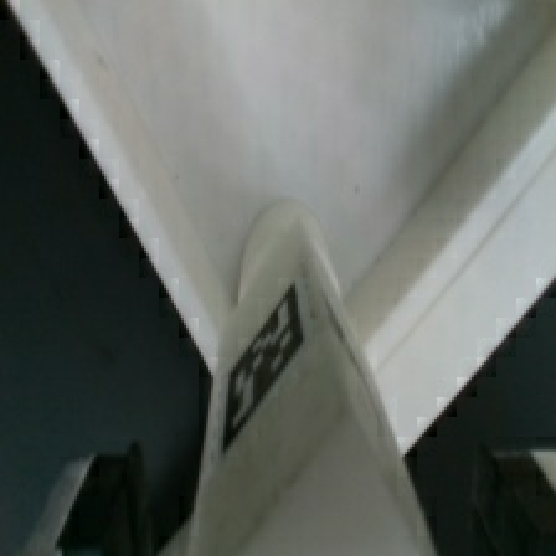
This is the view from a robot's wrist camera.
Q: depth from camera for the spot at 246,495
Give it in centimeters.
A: ~6.2 centimeters.
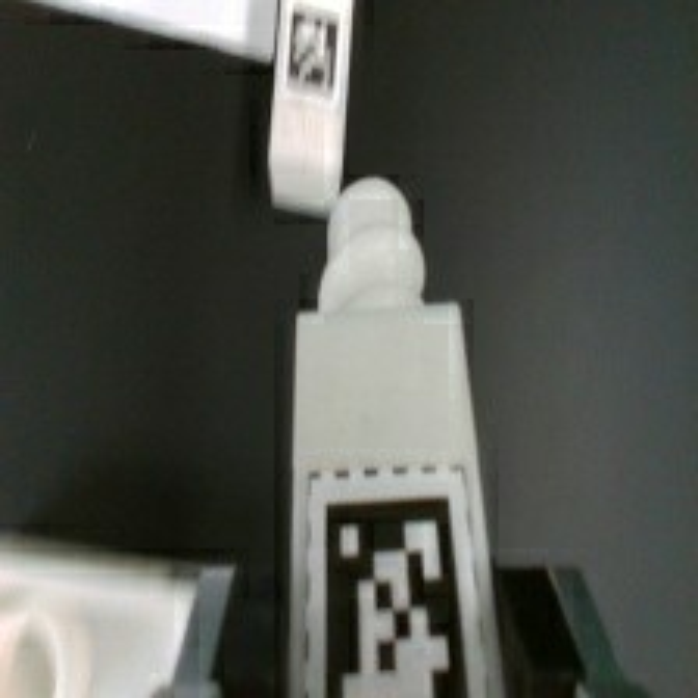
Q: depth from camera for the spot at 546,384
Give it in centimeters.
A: ~23.8 centimeters.
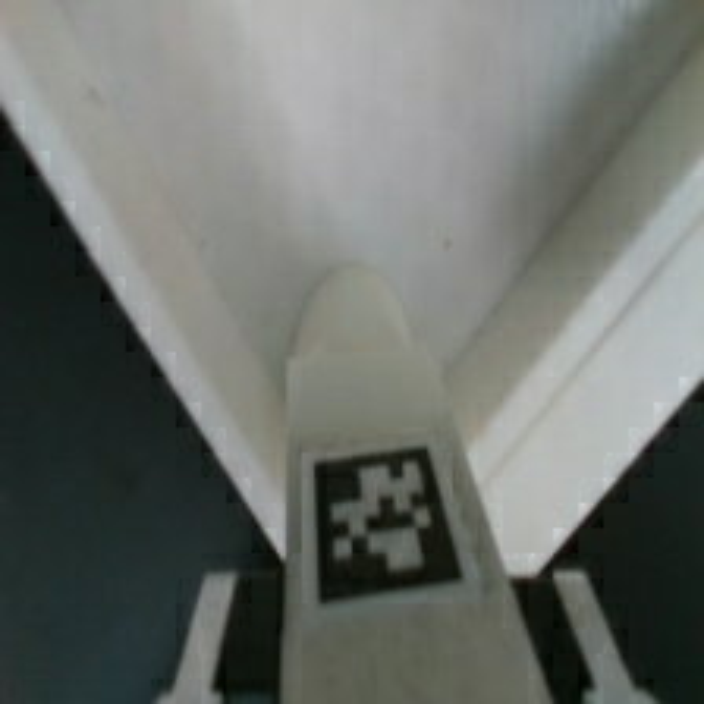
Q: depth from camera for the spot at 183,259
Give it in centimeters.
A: ~12.7 centimeters.
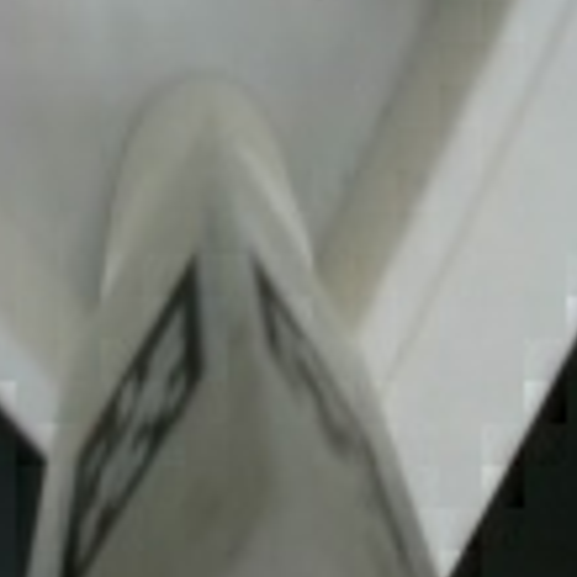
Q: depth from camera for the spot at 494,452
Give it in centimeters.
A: ~13.9 centimeters.
